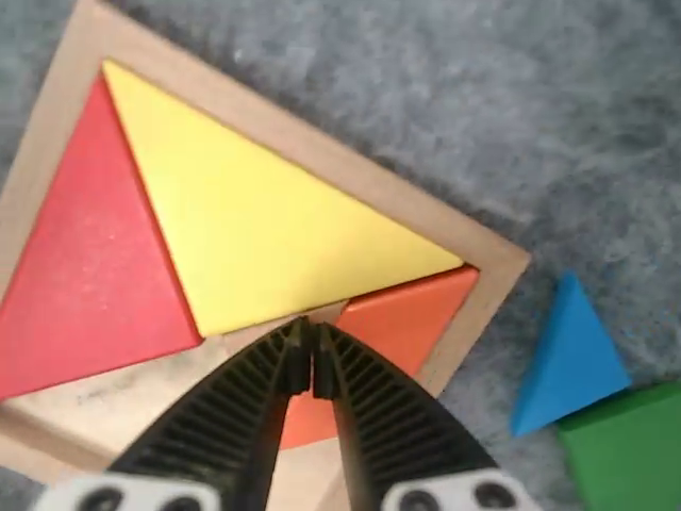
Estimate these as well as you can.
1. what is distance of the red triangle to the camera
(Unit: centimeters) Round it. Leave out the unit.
12
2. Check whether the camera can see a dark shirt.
No
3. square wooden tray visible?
Yes
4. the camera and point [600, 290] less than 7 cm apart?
No
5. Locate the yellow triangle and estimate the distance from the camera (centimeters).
[267, 234], 12 cm
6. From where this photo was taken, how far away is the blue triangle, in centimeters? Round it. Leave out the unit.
13
